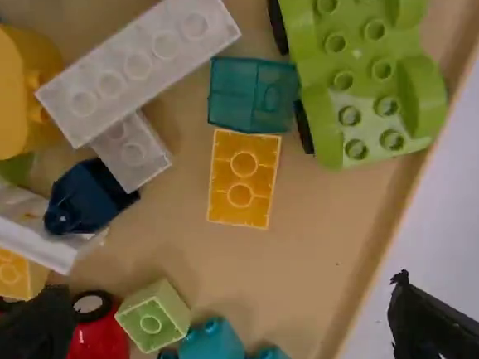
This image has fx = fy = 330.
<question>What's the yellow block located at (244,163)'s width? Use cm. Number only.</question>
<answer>3.1</answer>
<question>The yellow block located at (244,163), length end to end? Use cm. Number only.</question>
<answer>4.7</answer>
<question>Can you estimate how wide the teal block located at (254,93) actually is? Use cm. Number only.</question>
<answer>4.2</answer>
